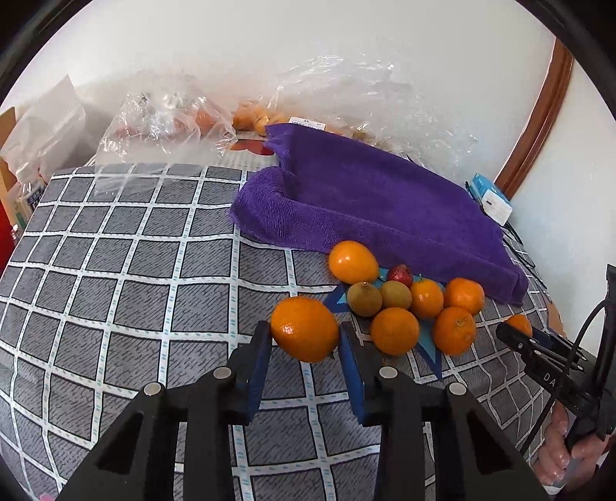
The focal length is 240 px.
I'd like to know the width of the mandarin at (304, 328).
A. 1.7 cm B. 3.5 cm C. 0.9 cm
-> B.
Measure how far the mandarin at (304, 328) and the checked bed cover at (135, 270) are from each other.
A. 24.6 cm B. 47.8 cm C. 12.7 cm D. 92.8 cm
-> C.
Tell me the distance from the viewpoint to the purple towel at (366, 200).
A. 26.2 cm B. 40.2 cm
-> A.
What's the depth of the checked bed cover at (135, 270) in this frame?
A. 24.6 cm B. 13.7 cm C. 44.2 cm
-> B.
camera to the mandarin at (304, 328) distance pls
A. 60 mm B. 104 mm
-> B.
